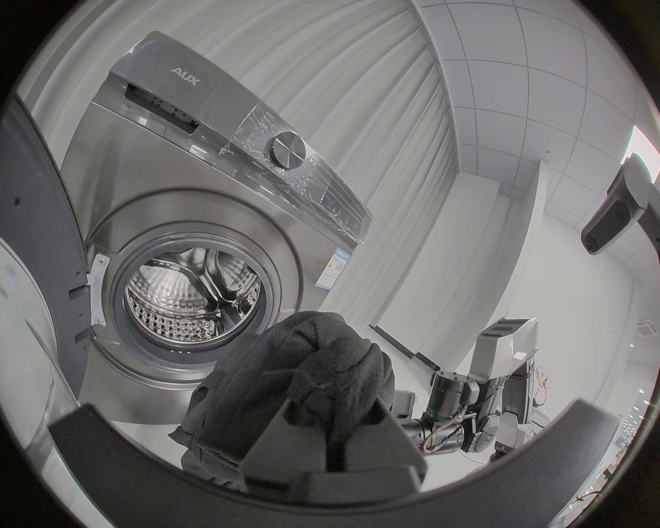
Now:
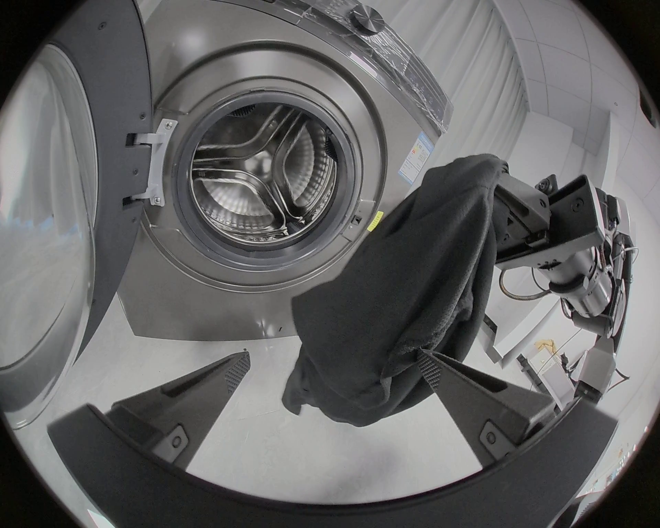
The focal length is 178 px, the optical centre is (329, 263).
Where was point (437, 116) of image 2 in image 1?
[353, 232]
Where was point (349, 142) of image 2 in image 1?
[266, 272]
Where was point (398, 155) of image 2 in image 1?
[314, 273]
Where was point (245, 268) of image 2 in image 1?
[181, 372]
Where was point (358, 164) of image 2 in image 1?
[276, 286]
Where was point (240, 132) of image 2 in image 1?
hidden
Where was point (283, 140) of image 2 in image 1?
hidden
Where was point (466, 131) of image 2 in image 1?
[397, 202]
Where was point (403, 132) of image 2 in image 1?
[318, 253]
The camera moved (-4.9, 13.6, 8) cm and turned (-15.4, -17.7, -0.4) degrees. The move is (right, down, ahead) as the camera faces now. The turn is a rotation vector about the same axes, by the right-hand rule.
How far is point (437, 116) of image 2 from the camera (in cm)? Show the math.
Match in image 1: (353, 232)
Lens distortion: too large to triangulate
Depth by eye ≈ 27.9 cm
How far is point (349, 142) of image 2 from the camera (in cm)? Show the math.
Match in image 1: (266, 272)
Lens distortion: too large to triangulate
Depth by eye ≈ 27.7 cm
